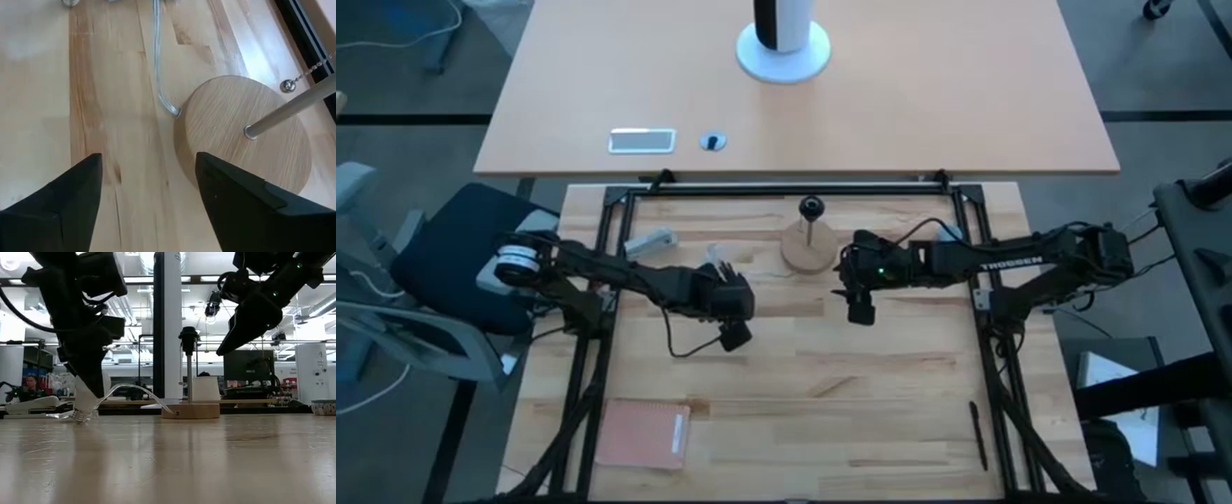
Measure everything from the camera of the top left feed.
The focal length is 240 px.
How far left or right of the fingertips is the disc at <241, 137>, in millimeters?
right by 95 millimeters

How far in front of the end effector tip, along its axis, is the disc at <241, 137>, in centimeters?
11.8 centimeters

